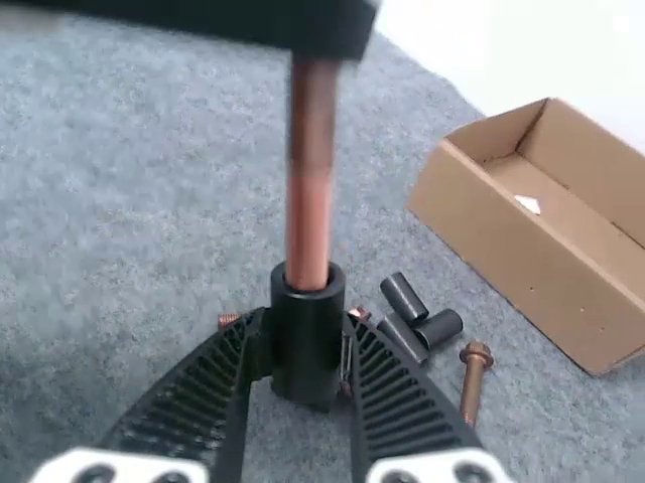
The black sleeve at (305, 330) sits 11.8 cm from the camera.
The distance from the camera to point (345, 190) is 37.3 cm.
From where the picture was taken, point (500, 306) is about 33.3 cm away.
Comparing point (364, 101) and point (593, 392), the more distant object is point (364, 101).
The Euclidean distance from the black sleeve at (305, 330) to point (487, 374) measures 21.6 cm.
Comparing how far point (36, 233) and point (106, 107) are from the camera, the nearer is point (36, 233).
